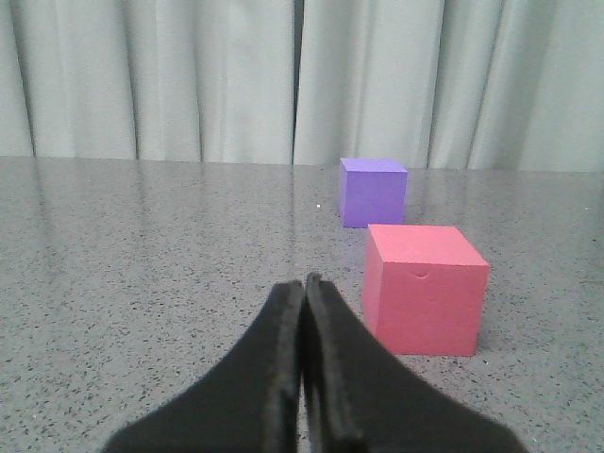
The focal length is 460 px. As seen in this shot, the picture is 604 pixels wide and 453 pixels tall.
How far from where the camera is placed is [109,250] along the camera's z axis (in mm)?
406

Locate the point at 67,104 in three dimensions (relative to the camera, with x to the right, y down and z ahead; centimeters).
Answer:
(-34.4, -14.8, 68.3)

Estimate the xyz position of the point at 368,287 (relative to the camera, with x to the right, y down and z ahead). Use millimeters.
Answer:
(43, 54, 303)

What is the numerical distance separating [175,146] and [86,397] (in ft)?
1.701

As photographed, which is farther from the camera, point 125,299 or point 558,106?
point 558,106

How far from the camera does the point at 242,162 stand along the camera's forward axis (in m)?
0.729

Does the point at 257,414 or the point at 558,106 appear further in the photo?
the point at 558,106

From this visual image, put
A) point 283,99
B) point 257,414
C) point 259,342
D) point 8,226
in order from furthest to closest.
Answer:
point 283,99
point 8,226
point 259,342
point 257,414

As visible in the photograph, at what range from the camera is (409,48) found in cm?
67.0

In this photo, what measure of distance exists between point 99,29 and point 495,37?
564 mm

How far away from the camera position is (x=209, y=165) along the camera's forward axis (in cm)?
70.9

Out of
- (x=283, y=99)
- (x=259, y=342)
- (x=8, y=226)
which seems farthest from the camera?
(x=283, y=99)

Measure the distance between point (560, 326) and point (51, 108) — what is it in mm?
709

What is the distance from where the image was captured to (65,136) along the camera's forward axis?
712 millimetres

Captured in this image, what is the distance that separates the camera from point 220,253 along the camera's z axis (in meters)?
0.406

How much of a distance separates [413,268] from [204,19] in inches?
21.58

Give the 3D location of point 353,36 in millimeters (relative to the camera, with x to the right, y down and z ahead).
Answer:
(74, -249, 683)

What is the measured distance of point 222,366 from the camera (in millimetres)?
77

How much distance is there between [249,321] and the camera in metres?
0.307

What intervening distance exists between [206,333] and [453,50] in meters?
0.579

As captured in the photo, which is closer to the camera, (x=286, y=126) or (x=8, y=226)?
(x=8, y=226)

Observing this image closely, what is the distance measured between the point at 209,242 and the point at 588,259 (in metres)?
0.343

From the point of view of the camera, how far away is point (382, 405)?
65mm
